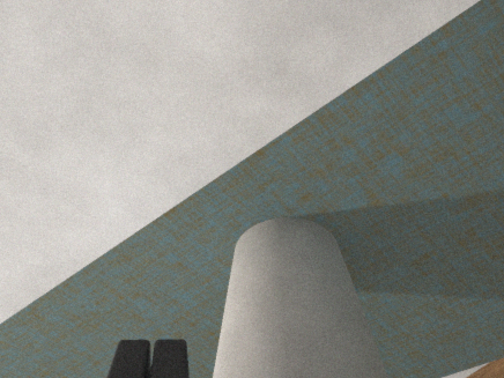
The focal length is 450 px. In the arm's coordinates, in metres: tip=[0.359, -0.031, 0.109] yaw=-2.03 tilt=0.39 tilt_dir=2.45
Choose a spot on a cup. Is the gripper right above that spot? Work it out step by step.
Cup: pixel (295, 327)
Where the gripper would land: (196, 118)
Error right in the image ≈ 0.044 m
Error up in the image ≈ -0.050 m
Image right, in the arm's axes = (cos(yaw), sin(yaw)) = (cos(-2.03), sin(-2.03)) = (-0.443, -0.896)
Image up, in the arm's axes = (-sin(yaw), cos(yaw)) = (0.896, -0.443)
Move = error right × image right + error up × image up = 0.044 × (-0.443, -0.896) + (-0.050) × (0.896, -0.443) = (-0.064, -0.017) m
New position = tip + move = (0.359, -0.031) + (-0.064, -0.017) = (0.295, -0.048) m
Distance to move = √((-0.064)² + (-0.017)²) = 0.066 m
Lined up (within 0.02 m)? 0.066 ≥ 0.02, so no
